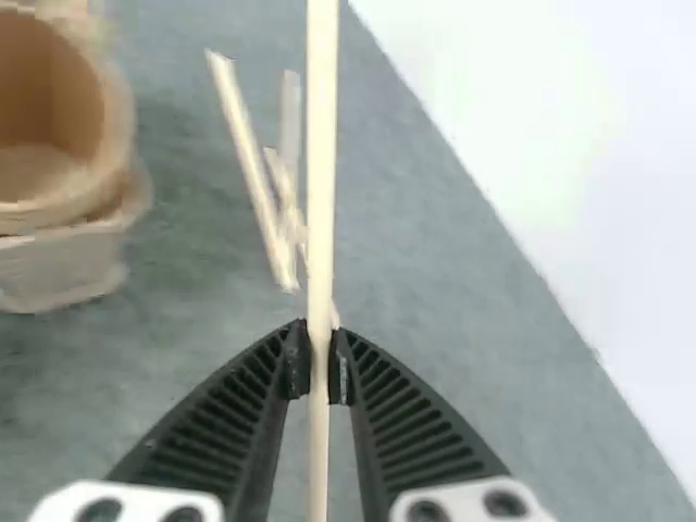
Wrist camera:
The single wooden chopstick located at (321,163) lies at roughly 12 cm from the camera.
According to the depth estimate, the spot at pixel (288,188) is 42 cm from the camera.
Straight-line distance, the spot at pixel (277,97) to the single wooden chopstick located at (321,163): 35 cm.
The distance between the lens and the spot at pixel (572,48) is 44 cm.
